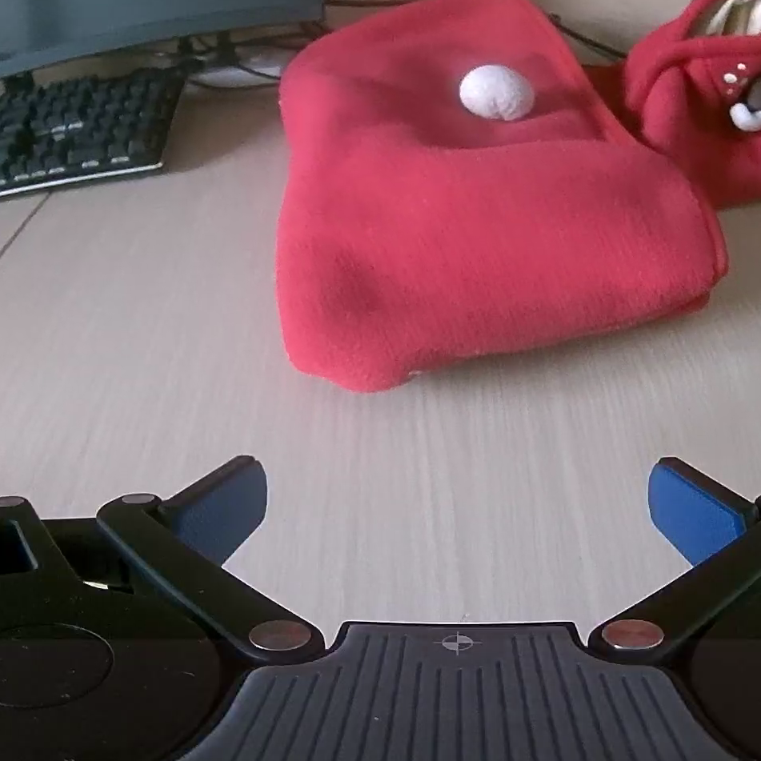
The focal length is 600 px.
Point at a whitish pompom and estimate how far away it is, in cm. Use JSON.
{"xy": [496, 93], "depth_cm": 36.5}
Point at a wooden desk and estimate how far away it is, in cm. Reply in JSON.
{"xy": [134, 349], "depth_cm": 27.8}
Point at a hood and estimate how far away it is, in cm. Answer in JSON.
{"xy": [726, 101], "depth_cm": 41.3}
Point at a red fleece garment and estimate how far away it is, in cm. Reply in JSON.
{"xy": [470, 221], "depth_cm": 26.8}
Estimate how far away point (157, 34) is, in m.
0.419
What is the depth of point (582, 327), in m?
0.268
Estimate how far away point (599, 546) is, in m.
0.216
